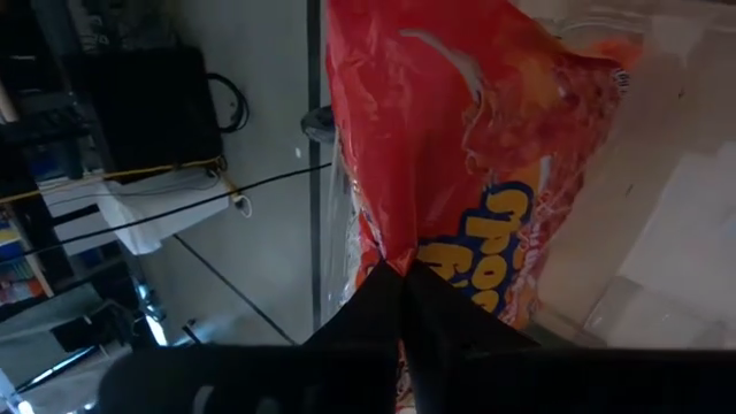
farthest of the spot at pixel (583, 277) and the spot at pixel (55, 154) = the spot at pixel (55, 154)
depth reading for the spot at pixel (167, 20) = 206 centimetres
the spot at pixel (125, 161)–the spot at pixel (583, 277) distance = 203 centimetres
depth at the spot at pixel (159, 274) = 445 centimetres
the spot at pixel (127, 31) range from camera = 210 centimetres
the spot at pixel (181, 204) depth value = 216 centimetres
